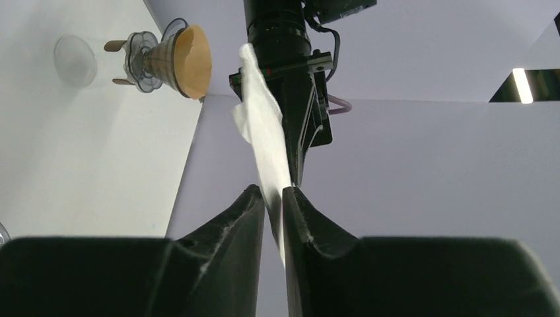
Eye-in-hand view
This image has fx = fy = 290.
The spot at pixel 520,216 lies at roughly 28.6 inches from the camera.
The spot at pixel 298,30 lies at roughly 9.6 inches from the camera.
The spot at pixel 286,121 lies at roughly 7.6 inches from the camera.
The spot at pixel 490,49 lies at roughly 28.5 inches from the camera.
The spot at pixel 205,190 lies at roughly 34.9 inches from the camera.
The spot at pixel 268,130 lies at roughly 5.8 inches from the camera.
